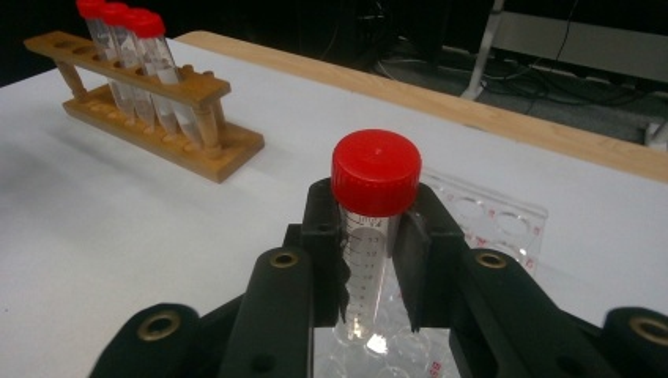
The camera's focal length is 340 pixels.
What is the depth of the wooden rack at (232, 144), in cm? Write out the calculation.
Physical size ≈ 25.7 cm
Edges: (26, 41), (260, 149)
Apparent size = √((260 - 26)² + (149 - 41)²) = 258 px
Distance from the camera = focal length × physical size / apparent size = 340 × 25.7 / 258 = 33.9 cm
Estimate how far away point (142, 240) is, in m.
0.27
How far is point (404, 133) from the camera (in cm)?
37.4
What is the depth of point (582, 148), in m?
0.39
